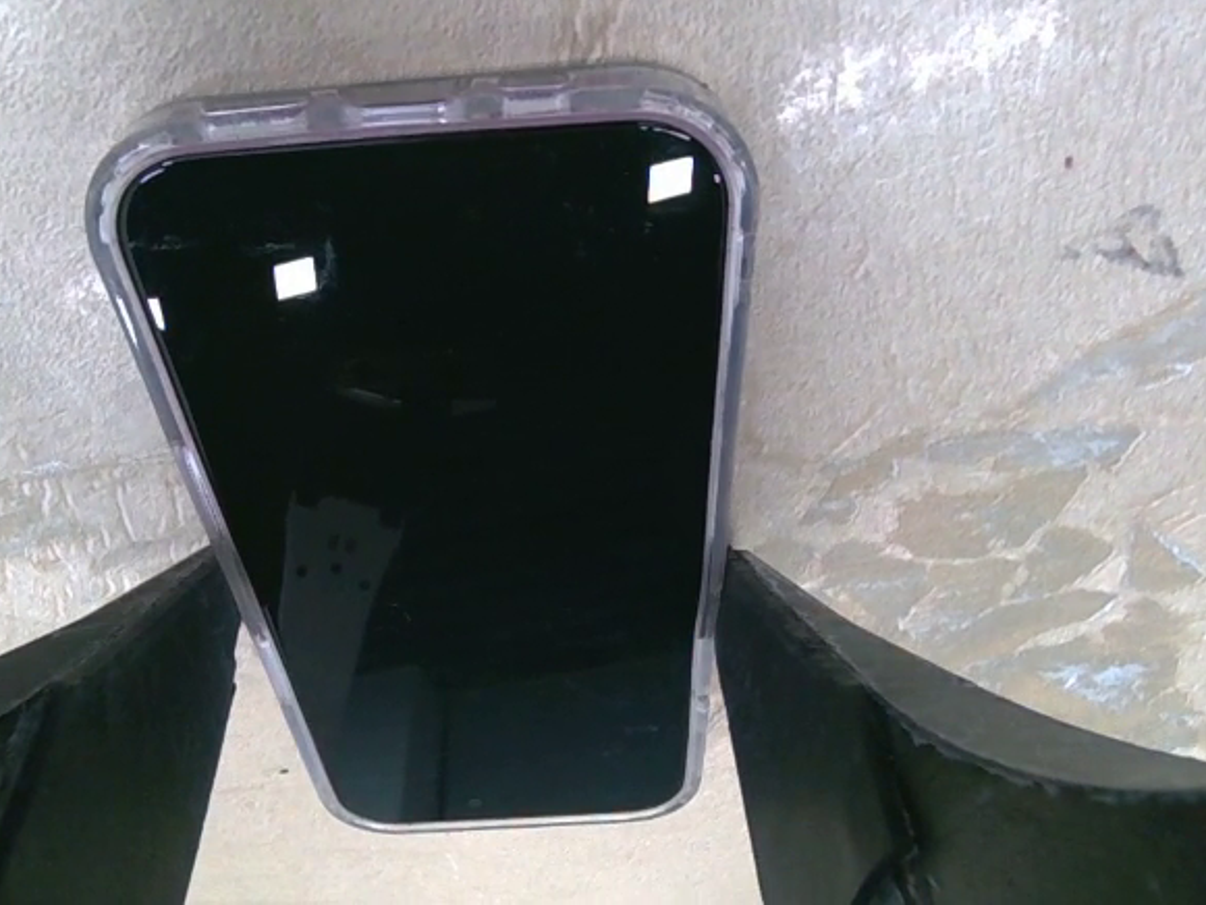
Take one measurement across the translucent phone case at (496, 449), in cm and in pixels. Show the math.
Real span ≈ 7.6 cm
Edges: (180, 470), (733, 435)
Span in pixels = sqrt((733 - 180)^2 + (470 - 435)^2) = 554 px
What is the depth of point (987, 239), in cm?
11.4
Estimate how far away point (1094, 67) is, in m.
0.10
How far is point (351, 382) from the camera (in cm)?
11.5
